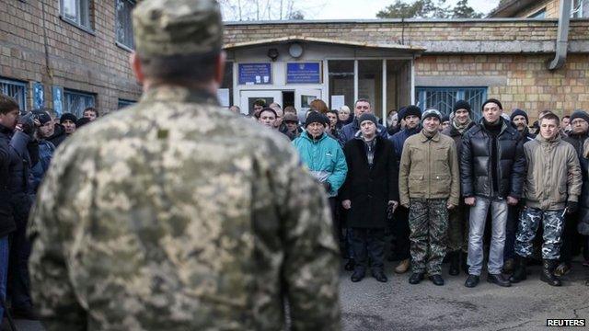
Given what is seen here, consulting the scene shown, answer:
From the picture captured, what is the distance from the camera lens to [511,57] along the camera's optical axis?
12.8 m

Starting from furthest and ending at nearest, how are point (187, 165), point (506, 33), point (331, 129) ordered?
point (506, 33)
point (331, 129)
point (187, 165)

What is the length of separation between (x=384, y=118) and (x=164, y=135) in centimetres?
1131

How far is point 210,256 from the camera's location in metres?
1.40

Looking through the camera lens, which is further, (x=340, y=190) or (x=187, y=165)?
(x=340, y=190)

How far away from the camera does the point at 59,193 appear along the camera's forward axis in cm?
148

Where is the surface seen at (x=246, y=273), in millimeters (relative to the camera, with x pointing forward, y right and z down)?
(1420, -135, 302)

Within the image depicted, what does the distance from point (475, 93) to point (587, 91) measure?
9.29 feet

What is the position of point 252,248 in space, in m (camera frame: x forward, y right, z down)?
(1.42, -0.12, 0.23)

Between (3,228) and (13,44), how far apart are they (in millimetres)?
4327

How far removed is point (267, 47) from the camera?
1184 centimetres

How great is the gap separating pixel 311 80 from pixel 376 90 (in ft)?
6.10

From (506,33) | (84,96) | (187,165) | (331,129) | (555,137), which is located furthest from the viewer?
(506,33)

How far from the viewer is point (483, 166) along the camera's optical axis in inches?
218

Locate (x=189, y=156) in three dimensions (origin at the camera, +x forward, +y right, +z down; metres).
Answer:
(1.39, -0.29, -0.02)

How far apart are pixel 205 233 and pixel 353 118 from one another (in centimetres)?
698

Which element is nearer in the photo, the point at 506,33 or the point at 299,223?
the point at 299,223

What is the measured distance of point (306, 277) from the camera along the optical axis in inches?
58.2

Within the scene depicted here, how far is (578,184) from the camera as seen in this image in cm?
547

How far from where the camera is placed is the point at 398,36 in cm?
1288

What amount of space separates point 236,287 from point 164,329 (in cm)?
23

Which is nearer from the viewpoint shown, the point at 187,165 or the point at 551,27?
the point at 187,165

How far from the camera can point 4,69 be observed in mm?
6988
